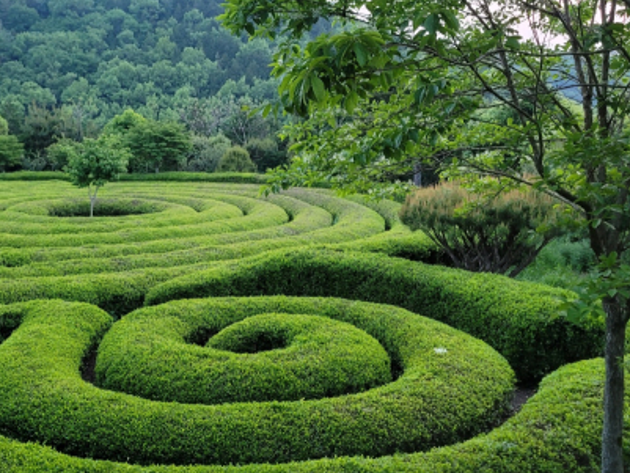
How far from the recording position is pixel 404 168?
5.71 meters

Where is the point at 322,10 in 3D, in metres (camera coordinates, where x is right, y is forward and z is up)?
(0.05, 3.99, 1.63)

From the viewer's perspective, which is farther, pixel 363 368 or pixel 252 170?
pixel 252 170

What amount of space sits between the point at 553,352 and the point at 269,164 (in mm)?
40717

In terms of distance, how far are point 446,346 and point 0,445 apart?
6006mm

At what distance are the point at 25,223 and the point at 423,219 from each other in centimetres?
1271

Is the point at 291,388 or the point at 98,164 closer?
the point at 291,388

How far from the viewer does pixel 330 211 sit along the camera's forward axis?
896 inches

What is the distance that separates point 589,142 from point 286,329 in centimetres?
575

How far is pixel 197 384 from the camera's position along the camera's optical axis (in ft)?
23.0

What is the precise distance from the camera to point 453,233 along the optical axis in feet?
40.1

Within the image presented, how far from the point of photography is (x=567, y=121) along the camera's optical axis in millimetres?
4519

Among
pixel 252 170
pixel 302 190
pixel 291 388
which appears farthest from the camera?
pixel 252 170

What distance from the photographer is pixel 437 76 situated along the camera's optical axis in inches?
152

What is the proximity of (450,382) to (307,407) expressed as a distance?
6.53ft

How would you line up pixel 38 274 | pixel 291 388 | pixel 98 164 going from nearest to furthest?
pixel 291 388 < pixel 38 274 < pixel 98 164

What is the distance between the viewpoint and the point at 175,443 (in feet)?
19.0

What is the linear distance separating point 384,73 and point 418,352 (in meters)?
5.77

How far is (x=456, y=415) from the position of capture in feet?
22.0

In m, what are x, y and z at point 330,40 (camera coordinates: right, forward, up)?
(0.08, 2.87, 1.02)

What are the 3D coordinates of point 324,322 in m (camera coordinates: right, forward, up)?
(0.13, 8.89, -1.39)

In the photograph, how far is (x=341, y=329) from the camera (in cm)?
870

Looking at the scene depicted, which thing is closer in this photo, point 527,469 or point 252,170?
point 527,469
